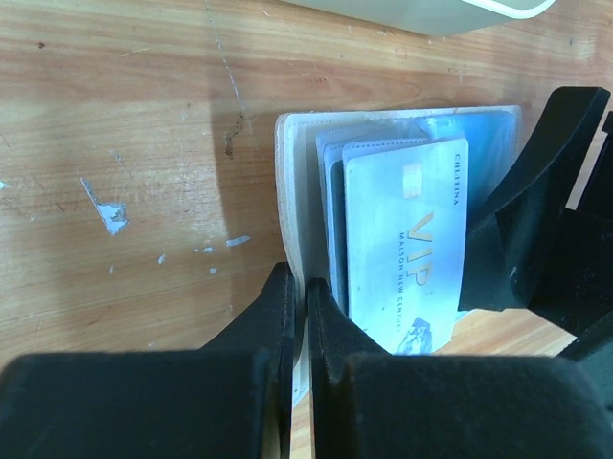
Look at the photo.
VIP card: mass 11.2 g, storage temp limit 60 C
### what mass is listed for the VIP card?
The VIP card's listed mass is 11.2 g.

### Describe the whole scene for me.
Black gripper fingers are around a clear, pale-edged holder containing light blue cards, the front one marked VIP. Below is a brown wood-grain surface with scratches and small pale chips. Part of a whitish object with a rounded corner shows at the top edge.

### Along the viewing direction, how far away is pixel (497, 172)?
The distance between the lens and pixel (497, 172) is 205 millimetres.

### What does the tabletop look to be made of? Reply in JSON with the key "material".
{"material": "wood"}

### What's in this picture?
A black gripper is holding a clear sleeve with pale blue cards in it over a scuffed wooden surface.

### How far does pixel (258, 259) lie from the point of view of this shot?
From where the picture was taken, pixel (258, 259) is about 151 millimetres away.

### Tell me the distance between the camera and the card holder @ (292, 172).
The depth at the card holder @ (292, 172) is 124 millimetres.

